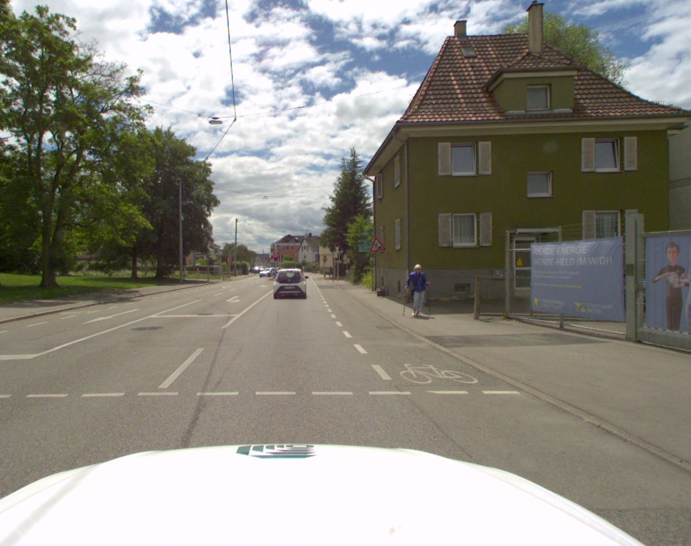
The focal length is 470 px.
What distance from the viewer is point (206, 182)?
2041 inches

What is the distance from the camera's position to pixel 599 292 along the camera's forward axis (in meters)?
10.8

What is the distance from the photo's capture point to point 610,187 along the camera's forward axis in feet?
65.4

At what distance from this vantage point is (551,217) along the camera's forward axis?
19743 millimetres

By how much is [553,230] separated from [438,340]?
1070cm

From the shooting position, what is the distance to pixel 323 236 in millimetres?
68595

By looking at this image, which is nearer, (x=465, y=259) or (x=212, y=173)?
(x=465, y=259)

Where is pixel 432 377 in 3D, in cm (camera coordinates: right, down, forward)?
(113, 141, 686)

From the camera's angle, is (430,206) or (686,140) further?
(686,140)

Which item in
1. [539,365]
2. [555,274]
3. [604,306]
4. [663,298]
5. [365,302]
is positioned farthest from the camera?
[365,302]

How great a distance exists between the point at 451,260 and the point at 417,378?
13250 millimetres

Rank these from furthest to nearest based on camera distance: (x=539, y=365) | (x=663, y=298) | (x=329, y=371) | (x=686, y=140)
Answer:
(x=686, y=140) > (x=663, y=298) > (x=539, y=365) > (x=329, y=371)

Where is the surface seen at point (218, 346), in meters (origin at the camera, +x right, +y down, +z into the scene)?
(-2.51, 1.41, 8.93)

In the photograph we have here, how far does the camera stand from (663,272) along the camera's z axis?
9527mm

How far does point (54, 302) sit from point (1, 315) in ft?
20.4

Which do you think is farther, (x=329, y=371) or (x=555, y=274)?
(x=555, y=274)

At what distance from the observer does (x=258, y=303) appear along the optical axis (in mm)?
19684

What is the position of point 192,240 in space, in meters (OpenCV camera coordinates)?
(-15.88, -3.36, 46.56)

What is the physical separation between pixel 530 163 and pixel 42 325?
18.3 metres

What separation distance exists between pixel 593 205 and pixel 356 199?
164ft

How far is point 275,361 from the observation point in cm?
774

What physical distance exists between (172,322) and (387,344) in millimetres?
6650

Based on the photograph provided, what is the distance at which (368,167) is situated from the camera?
2672cm
